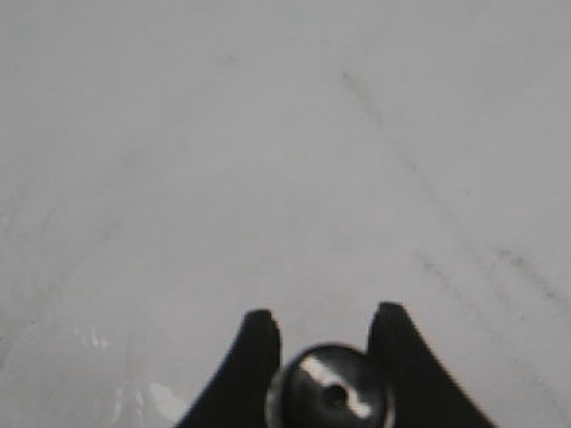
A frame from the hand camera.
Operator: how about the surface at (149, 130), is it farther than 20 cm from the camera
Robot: yes
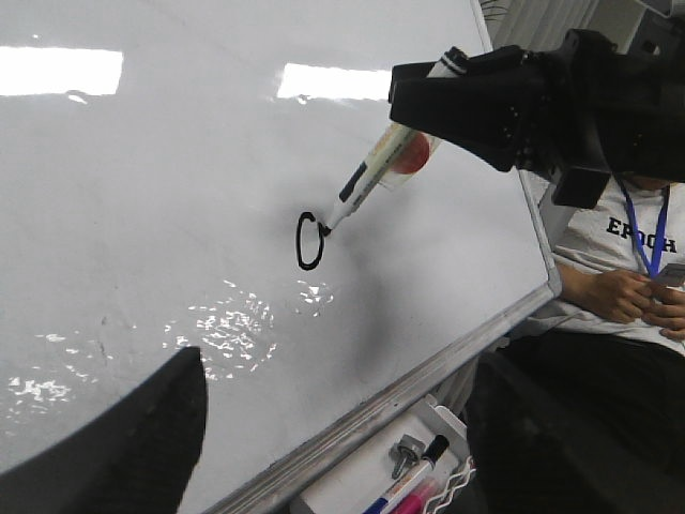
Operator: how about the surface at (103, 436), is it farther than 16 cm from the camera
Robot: no
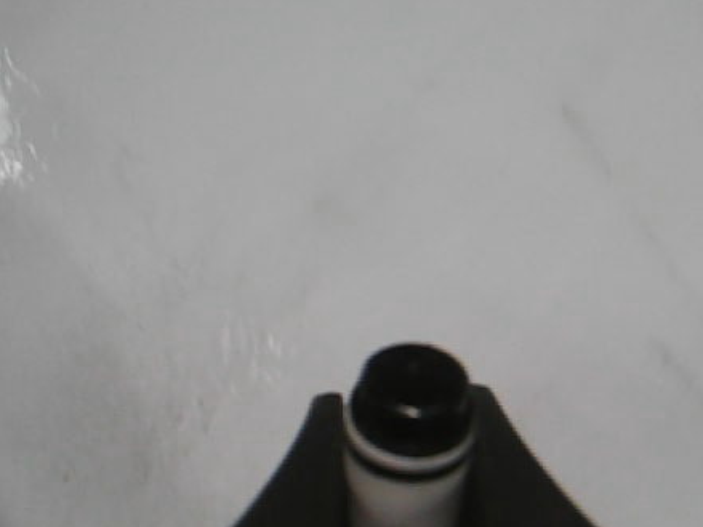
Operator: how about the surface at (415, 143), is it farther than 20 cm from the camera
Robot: yes
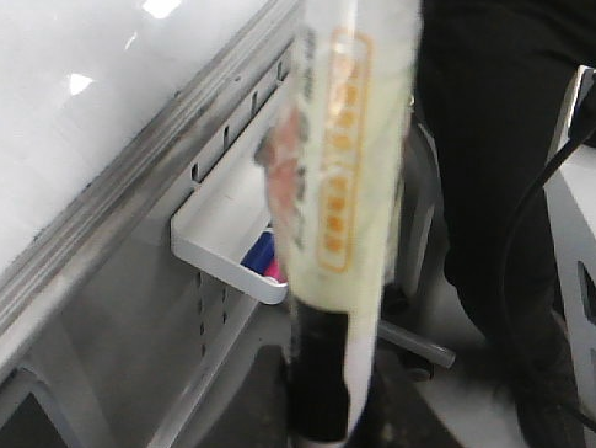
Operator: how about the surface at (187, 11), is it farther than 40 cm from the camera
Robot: no
